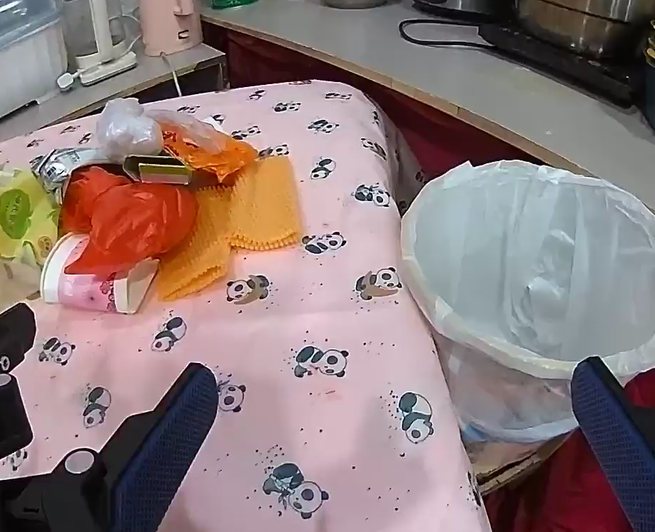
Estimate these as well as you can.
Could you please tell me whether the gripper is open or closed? Open
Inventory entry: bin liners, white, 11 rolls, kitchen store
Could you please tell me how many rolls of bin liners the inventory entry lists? 11 rolls
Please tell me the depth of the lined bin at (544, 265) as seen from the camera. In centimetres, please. 46.1
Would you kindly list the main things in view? Patterned tablecloth, plastic bags, paper cup, orange cloth, bin, counter, pot, pink kettle
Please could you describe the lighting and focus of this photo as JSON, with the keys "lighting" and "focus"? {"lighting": "bright and fairly even", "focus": "mostly clear, slightly soft"}
